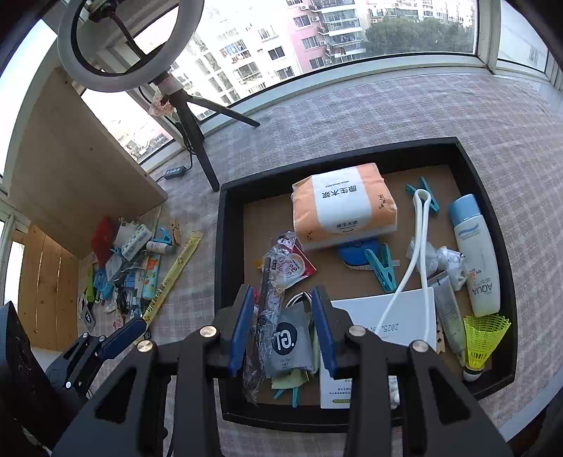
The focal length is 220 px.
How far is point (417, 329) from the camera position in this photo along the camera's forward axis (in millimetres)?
164

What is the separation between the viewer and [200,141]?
1.038ft

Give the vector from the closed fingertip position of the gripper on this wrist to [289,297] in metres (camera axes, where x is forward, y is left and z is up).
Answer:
(0.126, -0.007, -0.040)

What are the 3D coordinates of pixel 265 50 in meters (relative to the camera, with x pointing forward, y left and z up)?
(0.322, 0.034, 0.376)

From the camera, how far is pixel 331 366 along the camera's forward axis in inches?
2.61

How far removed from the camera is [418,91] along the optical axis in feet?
0.990

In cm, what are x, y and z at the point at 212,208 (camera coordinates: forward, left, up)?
(35.7, 12.0, 4.5)

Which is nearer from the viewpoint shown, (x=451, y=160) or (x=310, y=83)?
(x=451, y=160)

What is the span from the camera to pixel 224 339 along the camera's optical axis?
0.074m

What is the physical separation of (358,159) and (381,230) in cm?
9.6

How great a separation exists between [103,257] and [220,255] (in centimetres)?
39.5

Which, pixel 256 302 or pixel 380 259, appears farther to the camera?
pixel 256 302

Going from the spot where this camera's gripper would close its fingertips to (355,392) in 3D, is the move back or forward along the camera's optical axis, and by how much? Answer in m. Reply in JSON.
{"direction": "back", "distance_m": 0.076}

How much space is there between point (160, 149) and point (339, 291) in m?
0.534

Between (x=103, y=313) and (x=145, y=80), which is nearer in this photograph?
(x=145, y=80)

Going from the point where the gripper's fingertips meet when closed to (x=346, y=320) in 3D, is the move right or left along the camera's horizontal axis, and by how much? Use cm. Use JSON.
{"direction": "right", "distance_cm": 2.7}

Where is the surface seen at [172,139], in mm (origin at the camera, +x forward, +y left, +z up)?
(459, 278, 240)

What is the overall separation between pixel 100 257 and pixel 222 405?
0.455m

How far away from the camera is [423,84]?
0.304 m

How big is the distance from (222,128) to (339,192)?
1.164 feet

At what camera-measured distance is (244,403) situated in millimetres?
216

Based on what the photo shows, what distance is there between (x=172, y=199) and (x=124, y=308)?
0.841ft

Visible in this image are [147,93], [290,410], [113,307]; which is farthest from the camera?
[113,307]

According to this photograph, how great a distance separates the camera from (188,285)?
31.9cm

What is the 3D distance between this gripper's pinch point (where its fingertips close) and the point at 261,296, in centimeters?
12.7

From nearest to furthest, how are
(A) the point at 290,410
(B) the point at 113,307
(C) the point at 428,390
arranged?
(C) the point at 428,390 → (A) the point at 290,410 → (B) the point at 113,307

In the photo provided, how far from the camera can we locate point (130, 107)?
1.104 ft
